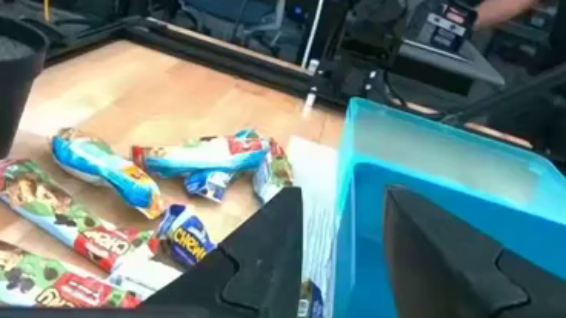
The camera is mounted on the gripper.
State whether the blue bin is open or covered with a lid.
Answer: Open
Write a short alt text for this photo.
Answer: Robot gripper over snack bars and a blue bin
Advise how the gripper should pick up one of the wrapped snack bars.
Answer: Grip gently, without crushing it
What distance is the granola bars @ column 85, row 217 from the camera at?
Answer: 371 mm
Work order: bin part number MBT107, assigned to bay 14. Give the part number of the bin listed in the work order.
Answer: The bin's part number is MBT107.
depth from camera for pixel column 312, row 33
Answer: 1017 mm
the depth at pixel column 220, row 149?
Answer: 476 mm
